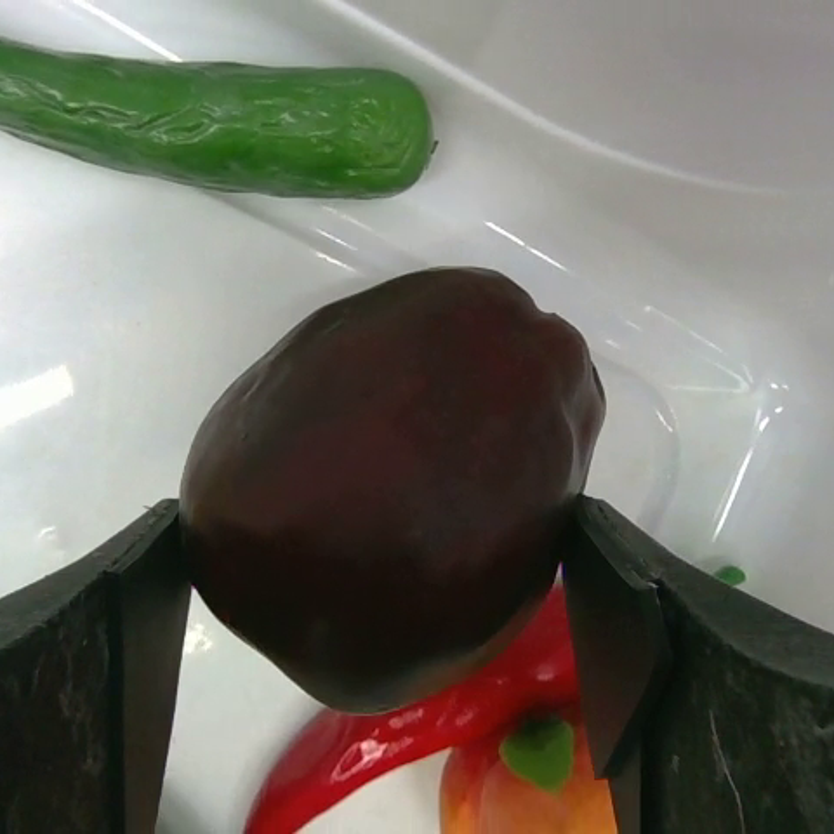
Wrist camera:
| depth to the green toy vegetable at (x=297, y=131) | 15.9 centimetres |
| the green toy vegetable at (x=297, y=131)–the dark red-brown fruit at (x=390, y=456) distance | 8.5 centimetres |
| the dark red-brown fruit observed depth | 11.0 centimetres |
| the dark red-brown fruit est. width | 6.1 centimetres |
